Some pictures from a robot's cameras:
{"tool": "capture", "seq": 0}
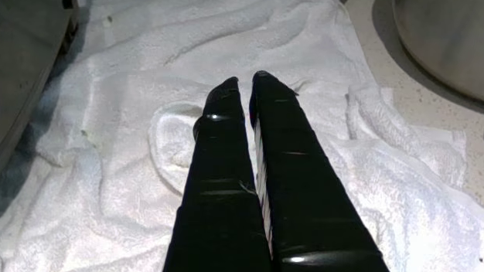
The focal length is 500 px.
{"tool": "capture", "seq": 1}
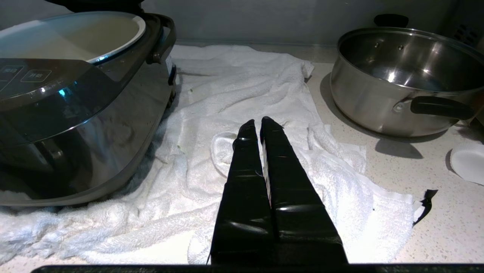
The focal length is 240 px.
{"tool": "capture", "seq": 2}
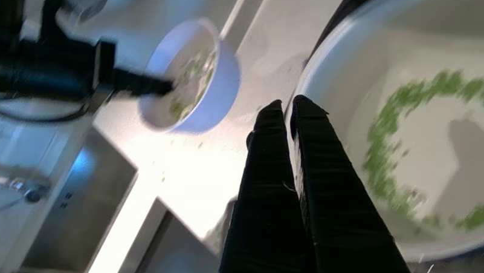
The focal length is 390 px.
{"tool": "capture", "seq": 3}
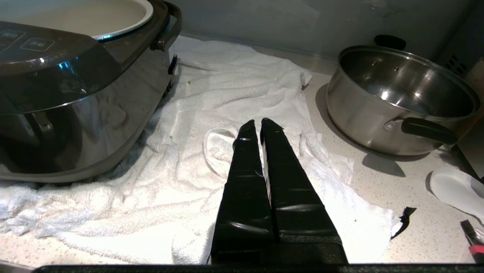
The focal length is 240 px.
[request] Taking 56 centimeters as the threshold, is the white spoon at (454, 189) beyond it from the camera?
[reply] no
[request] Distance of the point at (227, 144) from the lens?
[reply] The depth is 37.3 centimeters.
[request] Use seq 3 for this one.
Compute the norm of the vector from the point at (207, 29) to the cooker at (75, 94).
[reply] About 50.9 centimeters, straight-line.
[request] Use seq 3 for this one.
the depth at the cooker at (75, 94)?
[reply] Its depth is about 21.1 centimeters.
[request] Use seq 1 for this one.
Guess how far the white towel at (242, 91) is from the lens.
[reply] 47.6 centimeters from the camera.
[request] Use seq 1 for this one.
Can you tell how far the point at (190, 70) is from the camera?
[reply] The point at (190, 70) sits about 54.3 centimeters away.
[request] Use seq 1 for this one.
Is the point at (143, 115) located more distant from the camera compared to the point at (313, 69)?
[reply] no
